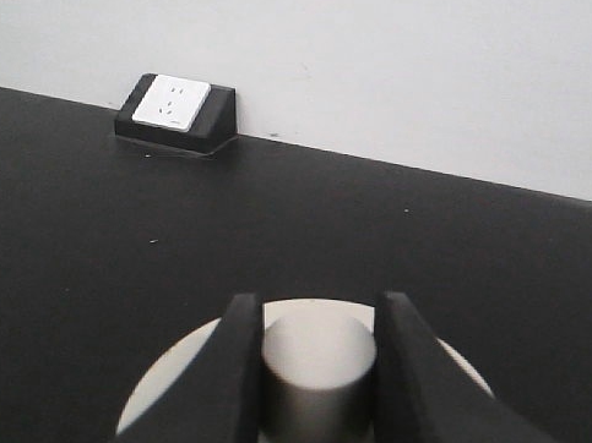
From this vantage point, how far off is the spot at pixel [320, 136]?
about 84.1cm

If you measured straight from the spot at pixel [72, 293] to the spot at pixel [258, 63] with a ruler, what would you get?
about 42.6cm

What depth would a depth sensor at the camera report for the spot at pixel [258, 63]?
about 82.4cm

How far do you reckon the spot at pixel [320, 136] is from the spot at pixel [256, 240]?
about 26.7cm

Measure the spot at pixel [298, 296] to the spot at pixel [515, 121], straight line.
about 37.9cm

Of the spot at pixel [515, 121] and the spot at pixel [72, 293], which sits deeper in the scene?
the spot at pixel [515, 121]

